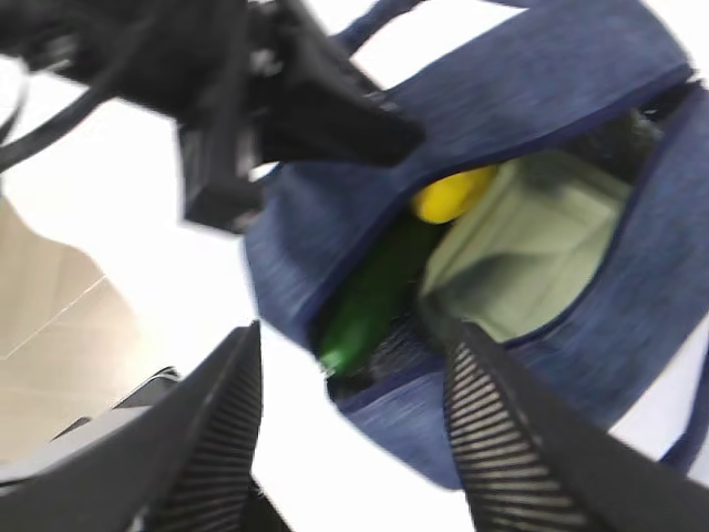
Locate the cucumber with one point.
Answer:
(371, 295)

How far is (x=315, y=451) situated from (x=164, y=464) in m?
0.33

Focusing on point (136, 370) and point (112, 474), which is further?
point (136, 370)

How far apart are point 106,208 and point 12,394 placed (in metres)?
0.99

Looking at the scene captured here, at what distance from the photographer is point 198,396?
0.285 ft

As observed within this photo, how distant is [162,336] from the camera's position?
40.6 cm

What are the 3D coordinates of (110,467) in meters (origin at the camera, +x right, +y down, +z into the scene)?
(-0.031, 0.028, 0.069)

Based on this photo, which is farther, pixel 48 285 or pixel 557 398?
pixel 48 285

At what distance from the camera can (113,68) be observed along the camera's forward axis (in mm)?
206

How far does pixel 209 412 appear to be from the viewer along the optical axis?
0.272 ft

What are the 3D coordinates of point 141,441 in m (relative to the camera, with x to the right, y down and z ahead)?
(-0.030, 0.027, 0.075)

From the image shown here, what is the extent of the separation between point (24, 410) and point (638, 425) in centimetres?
124.2

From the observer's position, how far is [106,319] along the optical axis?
1.19 meters

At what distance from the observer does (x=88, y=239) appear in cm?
43.6

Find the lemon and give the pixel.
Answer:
[452,194]

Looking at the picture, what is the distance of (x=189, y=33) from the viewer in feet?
0.68

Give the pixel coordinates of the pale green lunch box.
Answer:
(525, 249)

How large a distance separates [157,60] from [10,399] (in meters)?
1.26

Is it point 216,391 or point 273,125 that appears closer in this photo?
point 216,391

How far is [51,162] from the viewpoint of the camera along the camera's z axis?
0.46 metres
